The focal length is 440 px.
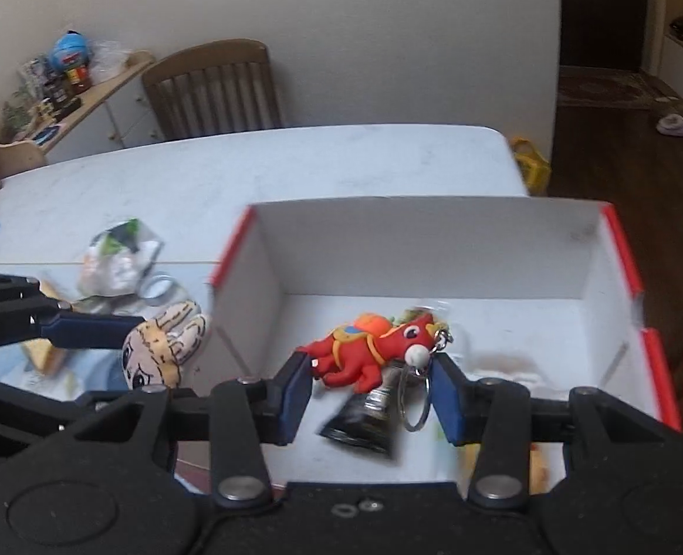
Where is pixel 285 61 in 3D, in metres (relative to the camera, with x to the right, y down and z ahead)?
(-0.179, -0.650, 1.202)

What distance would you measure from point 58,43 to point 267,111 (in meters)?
0.80

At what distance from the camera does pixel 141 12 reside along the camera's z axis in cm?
110.3

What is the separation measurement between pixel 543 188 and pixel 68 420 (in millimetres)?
1449

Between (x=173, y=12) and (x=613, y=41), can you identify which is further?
(x=613, y=41)

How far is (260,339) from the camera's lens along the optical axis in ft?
1.17

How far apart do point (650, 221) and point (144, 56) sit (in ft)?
6.30

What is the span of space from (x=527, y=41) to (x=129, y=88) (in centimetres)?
119.6

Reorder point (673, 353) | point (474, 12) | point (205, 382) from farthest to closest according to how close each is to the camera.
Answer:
point (474, 12), point (673, 353), point (205, 382)

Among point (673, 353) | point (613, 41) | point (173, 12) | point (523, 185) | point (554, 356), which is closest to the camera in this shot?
point (554, 356)

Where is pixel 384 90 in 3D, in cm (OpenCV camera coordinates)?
(12.3, -56.5, 123.6)

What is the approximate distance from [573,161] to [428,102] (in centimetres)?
88.7

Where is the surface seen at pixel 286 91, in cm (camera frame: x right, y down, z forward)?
(-18.1, -57.9, 127.5)

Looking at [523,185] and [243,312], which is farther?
[523,185]

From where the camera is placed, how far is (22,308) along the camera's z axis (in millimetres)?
156

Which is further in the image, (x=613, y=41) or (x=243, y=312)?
(x=613, y=41)

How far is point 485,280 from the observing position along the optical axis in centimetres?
34.6

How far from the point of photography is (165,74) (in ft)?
3.88

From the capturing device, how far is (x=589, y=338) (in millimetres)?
304

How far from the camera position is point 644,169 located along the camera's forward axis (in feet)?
5.18

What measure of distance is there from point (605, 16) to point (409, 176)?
2.67m

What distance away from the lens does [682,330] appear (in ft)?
1.65

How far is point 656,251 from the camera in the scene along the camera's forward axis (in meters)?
1.26
